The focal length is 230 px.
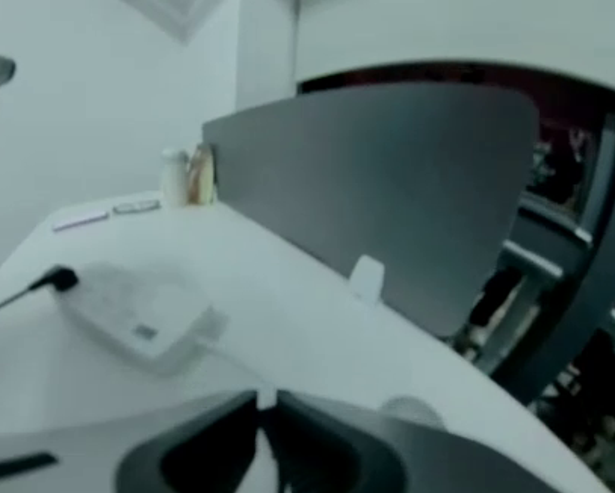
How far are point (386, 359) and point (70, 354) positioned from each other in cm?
31.7

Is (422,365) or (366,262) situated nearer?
(422,365)

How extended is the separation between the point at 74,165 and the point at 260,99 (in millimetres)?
946

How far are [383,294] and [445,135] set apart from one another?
0.583ft

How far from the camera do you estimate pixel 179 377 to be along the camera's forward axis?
0.149 meters

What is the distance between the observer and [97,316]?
152 millimetres

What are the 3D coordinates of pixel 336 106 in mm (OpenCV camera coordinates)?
(40, -175, 275)

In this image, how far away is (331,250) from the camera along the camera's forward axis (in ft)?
1.081

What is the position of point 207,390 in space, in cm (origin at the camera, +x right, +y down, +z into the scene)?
(-7.6, 11.3, 14.4)

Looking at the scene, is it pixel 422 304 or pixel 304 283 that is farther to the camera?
pixel 304 283

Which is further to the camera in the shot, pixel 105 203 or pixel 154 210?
pixel 105 203

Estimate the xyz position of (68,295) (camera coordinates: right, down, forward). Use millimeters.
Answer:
(-263, 45, 164)

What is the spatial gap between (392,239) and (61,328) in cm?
38.8

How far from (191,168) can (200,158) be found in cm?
4.5

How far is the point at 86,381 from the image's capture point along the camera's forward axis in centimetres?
11.5

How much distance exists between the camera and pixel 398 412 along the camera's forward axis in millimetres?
153

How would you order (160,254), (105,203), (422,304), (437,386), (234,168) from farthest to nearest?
1. (105,203)
2. (234,168)
3. (160,254)
4. (422,304)
5. (437,386)

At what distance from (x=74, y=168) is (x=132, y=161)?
29.7cm

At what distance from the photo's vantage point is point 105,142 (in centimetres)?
80.3

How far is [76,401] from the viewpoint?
98 millimetres

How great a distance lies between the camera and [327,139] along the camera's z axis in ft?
0.977

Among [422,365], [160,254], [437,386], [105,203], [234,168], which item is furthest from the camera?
[105,203]

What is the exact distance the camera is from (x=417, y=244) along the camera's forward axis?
22.8 centimetres
